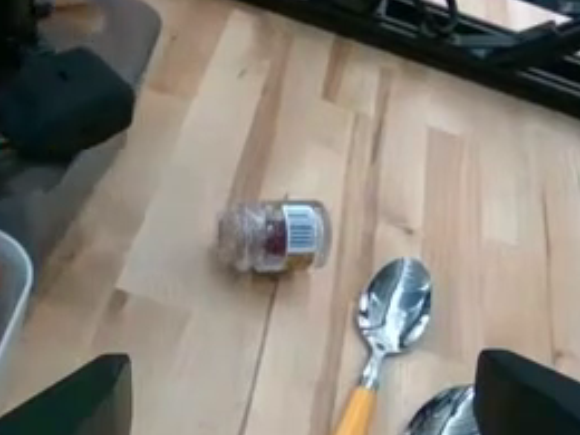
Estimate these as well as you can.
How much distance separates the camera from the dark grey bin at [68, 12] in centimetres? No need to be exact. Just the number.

44

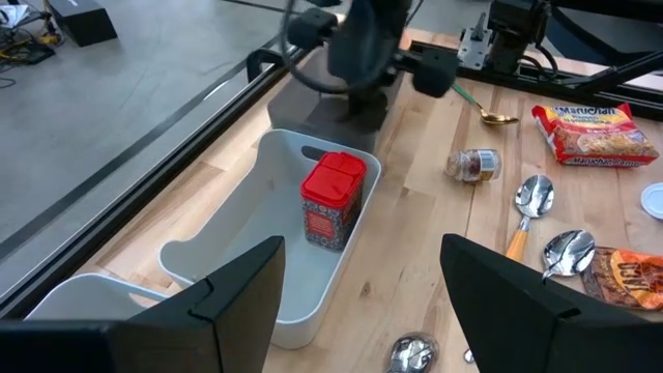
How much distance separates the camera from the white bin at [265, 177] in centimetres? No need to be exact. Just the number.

40

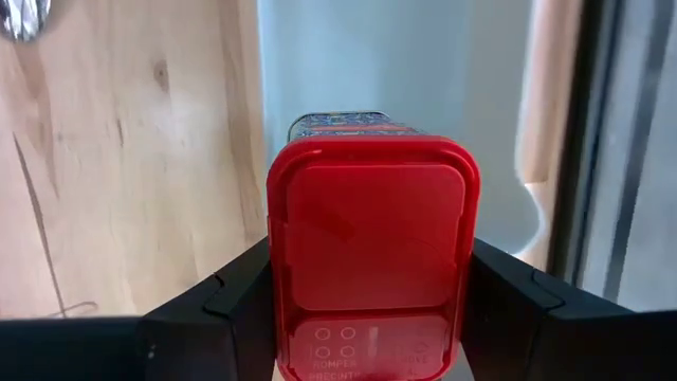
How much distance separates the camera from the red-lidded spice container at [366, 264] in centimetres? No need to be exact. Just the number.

8

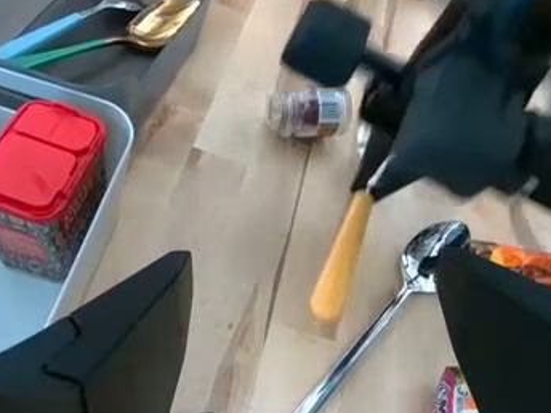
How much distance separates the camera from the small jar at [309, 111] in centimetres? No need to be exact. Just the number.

39

